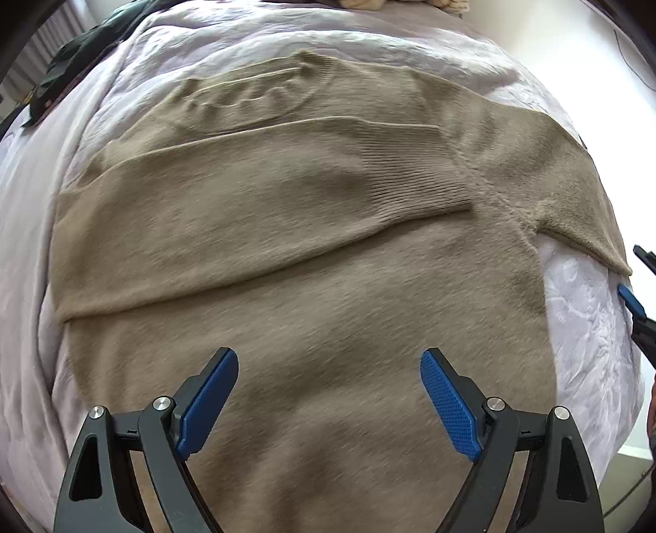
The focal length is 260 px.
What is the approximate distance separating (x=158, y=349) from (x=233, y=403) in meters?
0.067

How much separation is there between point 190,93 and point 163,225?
14.8cm

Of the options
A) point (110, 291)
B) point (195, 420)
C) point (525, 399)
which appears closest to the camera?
point (195, 420)

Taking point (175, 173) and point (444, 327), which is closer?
point (444, 327)

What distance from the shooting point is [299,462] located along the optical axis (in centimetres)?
12.4

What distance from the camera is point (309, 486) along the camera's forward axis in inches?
4.68

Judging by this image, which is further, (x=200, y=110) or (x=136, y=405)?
(x=200, y=110)

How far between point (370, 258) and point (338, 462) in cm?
13.3

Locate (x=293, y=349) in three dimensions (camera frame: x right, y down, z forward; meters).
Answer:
(-0.021, 0.050, 0.147)

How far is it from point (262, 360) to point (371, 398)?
0.070 m

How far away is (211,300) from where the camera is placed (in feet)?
0.508

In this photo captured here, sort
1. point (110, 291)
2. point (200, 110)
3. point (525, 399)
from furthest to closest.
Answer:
point (200, 110) → point (110, 291) → point (525, 399)

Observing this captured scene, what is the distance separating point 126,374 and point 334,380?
0.158 meters

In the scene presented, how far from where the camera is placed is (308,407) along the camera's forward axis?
0.137 m

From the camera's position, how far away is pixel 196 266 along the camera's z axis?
0.158 meters

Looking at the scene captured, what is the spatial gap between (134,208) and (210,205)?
3.04 inches

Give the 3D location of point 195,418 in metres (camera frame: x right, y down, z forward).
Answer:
(-0.043, 0.048, 0.064)

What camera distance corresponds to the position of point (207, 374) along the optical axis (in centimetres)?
8.5

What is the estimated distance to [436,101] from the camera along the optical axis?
7.65 inches

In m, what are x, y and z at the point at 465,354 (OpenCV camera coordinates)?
(0.091, 0.057, 0.145)

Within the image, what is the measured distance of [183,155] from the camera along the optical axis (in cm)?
17.8

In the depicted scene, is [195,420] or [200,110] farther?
[200,110]

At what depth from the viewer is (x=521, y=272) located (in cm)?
15.3
